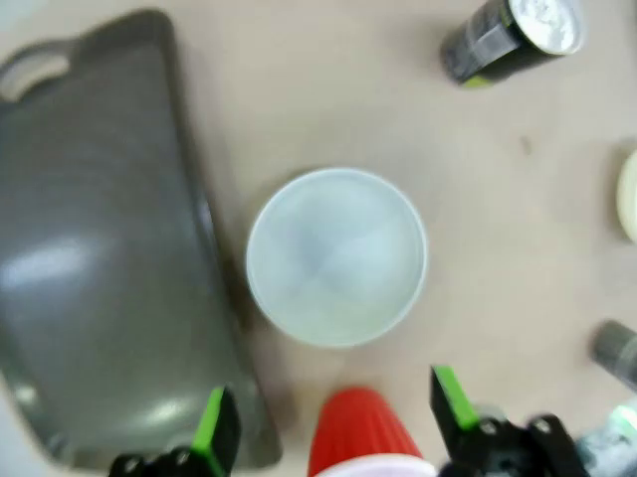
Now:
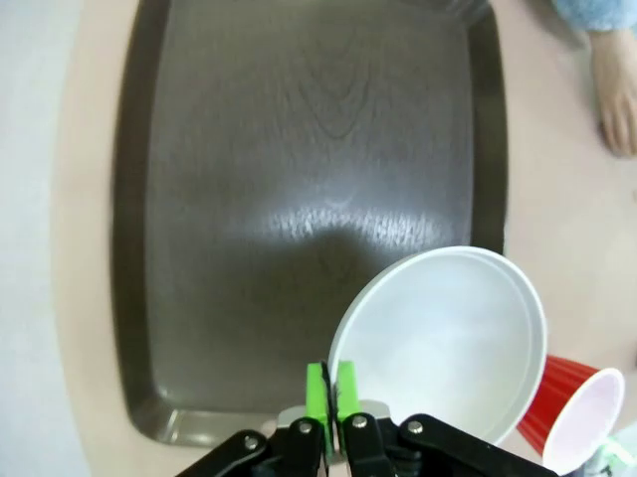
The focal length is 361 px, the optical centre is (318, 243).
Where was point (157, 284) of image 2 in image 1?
[29, 369]
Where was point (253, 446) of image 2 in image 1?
on the gripper
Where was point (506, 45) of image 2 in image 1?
[219, 49]
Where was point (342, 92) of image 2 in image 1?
[64, 204]
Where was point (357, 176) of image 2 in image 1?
[95, 272]
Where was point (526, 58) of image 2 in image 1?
[252, 48]
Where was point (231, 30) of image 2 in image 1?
out of view
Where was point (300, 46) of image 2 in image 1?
[31, 177]
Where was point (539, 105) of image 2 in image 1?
[283, 103]
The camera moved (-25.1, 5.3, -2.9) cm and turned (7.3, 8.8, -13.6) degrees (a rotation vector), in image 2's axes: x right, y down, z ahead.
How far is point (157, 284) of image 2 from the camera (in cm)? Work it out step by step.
Match in image 1: (29, 369)
Lens distortion: too large to triangulate
Depth by eye: about 23.5 cm
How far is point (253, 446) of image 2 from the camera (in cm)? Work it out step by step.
Match in image 1: it moves with the camera, so can't triangulate
Depth by eye: about 8.2 cm
